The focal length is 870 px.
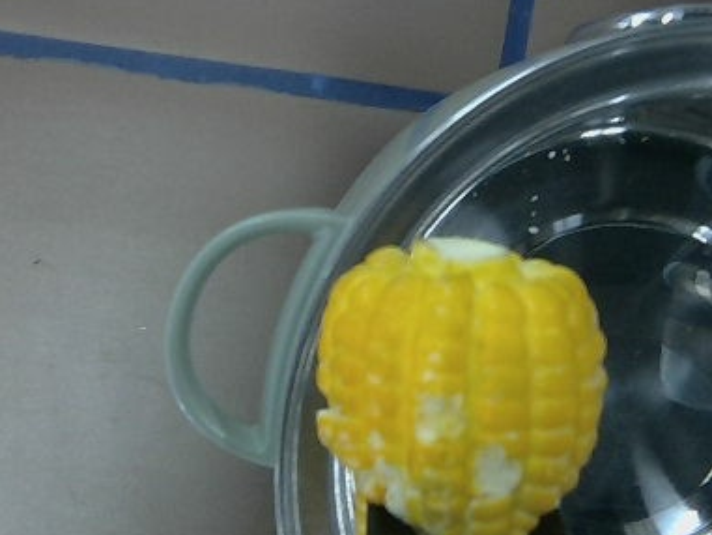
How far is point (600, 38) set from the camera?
0.729 feet

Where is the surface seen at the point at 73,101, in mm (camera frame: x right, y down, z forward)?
(-115, -68, 357)

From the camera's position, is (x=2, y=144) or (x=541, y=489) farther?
(x=2, y=144)

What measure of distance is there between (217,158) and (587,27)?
0.163 metres

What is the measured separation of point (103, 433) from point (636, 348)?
0.221m

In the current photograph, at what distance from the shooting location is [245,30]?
0.354 m

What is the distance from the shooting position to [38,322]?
36.6 cm

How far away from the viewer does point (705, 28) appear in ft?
0.741

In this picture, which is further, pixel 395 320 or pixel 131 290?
pixel 131 290

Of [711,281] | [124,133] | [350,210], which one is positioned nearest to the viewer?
[350,210]

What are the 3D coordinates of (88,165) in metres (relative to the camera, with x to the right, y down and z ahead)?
(-0.110, -0.042, 0.359)

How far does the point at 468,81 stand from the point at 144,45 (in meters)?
0.134

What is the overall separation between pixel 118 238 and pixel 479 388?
265mm

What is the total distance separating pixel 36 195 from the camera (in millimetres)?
361

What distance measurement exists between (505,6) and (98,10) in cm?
16.7

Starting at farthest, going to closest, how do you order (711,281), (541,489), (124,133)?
(124,133), (711,281), (541,489)

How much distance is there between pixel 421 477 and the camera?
0.126 metres

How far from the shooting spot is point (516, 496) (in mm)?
128

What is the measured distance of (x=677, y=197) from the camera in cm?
32.3

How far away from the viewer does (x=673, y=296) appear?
33.6 centimetres

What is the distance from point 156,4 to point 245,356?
14.9 centimetres

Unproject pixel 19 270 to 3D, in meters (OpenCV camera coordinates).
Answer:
(-0.139, 0.001, 0.364)

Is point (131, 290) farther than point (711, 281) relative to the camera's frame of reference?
Yes
